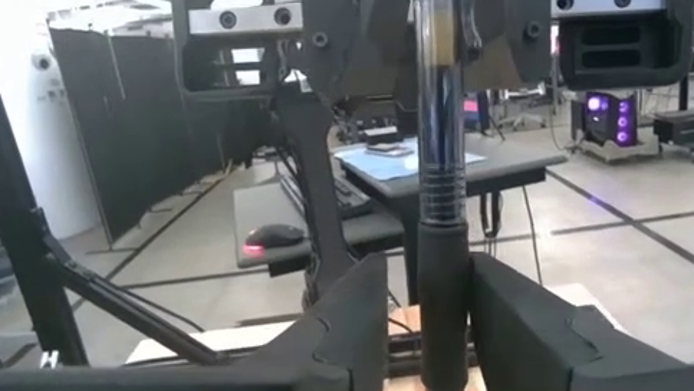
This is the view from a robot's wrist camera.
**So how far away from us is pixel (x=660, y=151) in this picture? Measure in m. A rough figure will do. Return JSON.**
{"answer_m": 4.25}

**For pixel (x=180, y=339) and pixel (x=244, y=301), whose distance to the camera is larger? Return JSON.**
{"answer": "pixel (x=244, y=301)"}

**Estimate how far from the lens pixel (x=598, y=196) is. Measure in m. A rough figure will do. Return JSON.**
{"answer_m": 3.56}

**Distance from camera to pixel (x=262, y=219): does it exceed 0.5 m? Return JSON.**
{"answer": true}

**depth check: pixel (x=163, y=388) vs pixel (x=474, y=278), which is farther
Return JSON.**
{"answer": "pixel (x=474, y=278)"}

